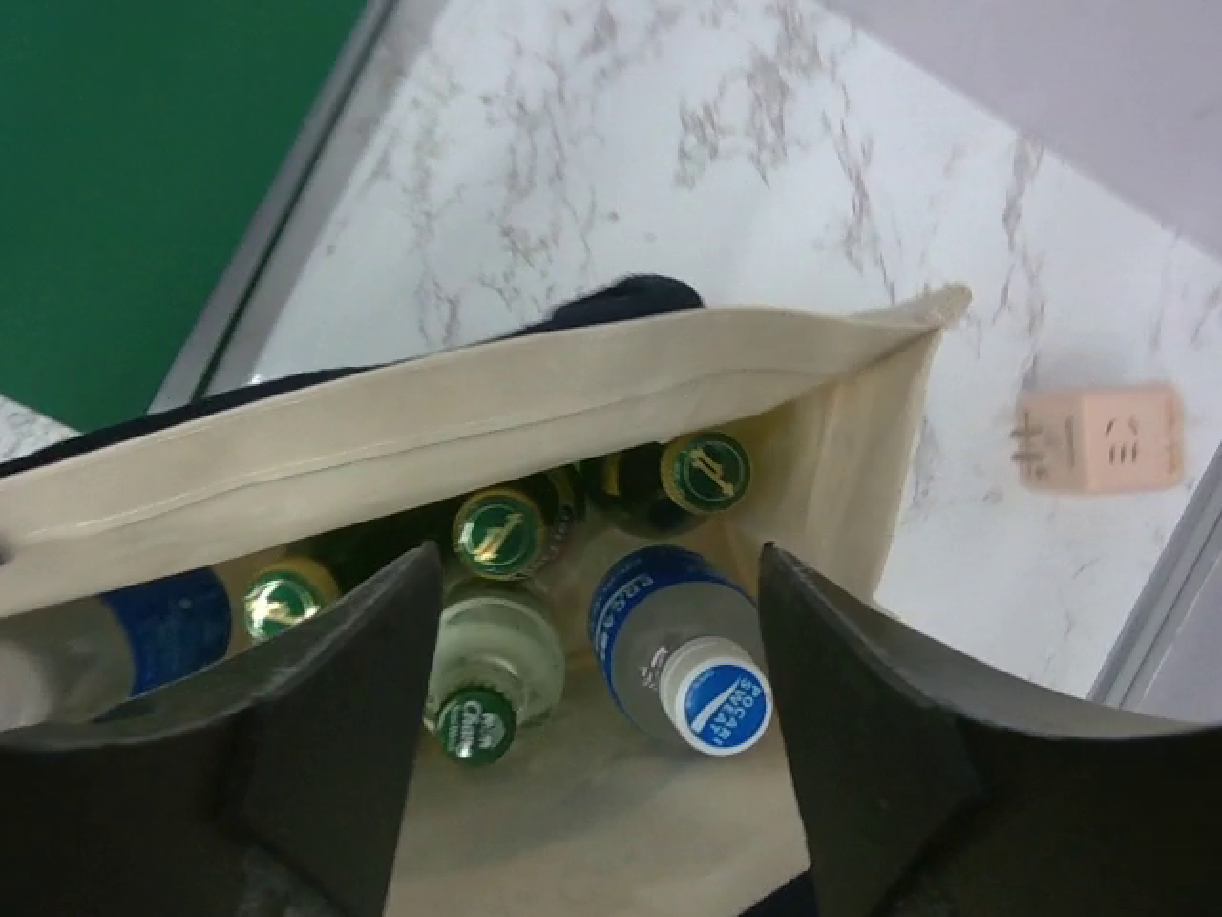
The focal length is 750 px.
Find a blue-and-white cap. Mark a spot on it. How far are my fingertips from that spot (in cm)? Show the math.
Where the fingertips would meet: pixel (598, 564), depth ≈ 14.9 cm
Blue-and-white cap: pixel (715, 692), depth ≈ 21.7 cm
Ahead = object depth − fingertip depth = 21.7 − 14.9 = 6.8 cm
Right of the fingertips ≈ 3.3 cm
Down from the fingertips ≈ 4.7 cm
Straight-line distance = √(ahead² + right² + down²) = √(6.8² + 3.3² + 4.7²) = 8.9 cm
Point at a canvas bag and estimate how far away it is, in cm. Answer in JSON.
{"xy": [592, 822], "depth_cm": 25.0}
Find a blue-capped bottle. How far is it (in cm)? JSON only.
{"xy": [676, 640], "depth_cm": 24.5}
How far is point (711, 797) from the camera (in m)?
0.237
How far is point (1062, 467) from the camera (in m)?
0.405
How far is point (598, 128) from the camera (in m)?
0.421
